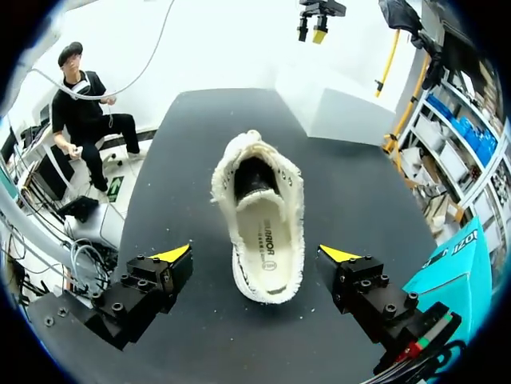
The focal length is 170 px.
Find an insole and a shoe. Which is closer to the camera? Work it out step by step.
Insole: pixel (265, 234), depth ≈ 20.8 cm
Shoe: pixel (256, 184), depth ≈ 18.8 cm
Comparison: 18.8 < 20.8
Closer: shoe
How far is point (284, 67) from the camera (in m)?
0.486
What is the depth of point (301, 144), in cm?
37.8
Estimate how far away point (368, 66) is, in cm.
112.9
